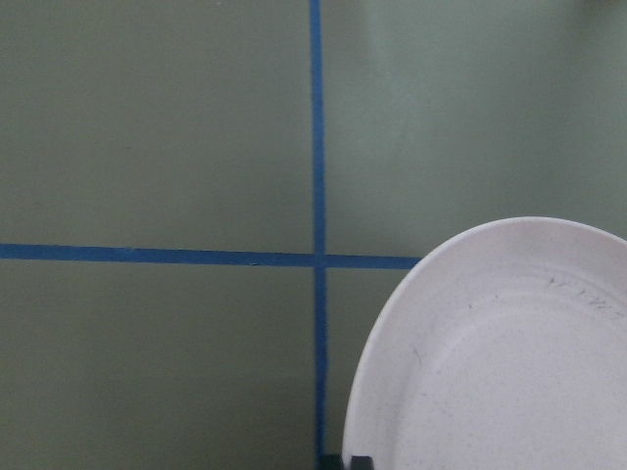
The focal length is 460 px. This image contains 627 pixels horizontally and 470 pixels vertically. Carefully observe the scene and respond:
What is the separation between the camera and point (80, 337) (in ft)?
0.951

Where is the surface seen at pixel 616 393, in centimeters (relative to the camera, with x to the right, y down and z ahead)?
(14.7, 7.6, 22.0)

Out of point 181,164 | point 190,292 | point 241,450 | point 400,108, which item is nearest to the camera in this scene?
point 241,450

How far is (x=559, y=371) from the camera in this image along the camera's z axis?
220mm

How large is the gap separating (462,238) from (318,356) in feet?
0.522

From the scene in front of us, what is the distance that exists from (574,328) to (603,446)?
5.5 centimetres

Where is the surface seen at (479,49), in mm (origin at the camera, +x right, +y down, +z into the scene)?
(163, -186, 450)

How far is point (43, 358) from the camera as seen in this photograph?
0.281 meters

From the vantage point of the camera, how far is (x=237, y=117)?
36.3cm

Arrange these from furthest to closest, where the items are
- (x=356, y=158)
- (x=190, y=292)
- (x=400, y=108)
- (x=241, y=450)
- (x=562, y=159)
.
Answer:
(x=562, y=159) → (x=400, y=108) → (x=356, y=158) → (x=190, y=292) → (x=241, y=450)

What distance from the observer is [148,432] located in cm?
28.4

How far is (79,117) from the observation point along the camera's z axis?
1.088 ft

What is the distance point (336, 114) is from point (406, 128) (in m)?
0.063

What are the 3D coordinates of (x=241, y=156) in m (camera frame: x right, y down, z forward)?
(-0.056, -0.063, 0.354)

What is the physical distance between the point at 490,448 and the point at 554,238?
103 millimetres

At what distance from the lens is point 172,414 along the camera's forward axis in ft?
0.951

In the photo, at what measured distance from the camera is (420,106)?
1.348 feet

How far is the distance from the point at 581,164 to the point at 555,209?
0.062 meters

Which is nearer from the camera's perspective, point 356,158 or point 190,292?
point 190,292

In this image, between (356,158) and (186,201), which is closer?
(186,201)

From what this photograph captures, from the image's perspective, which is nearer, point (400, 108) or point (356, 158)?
point (356, 158)

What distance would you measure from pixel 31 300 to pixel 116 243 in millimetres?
61

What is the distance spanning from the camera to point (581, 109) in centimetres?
46.0
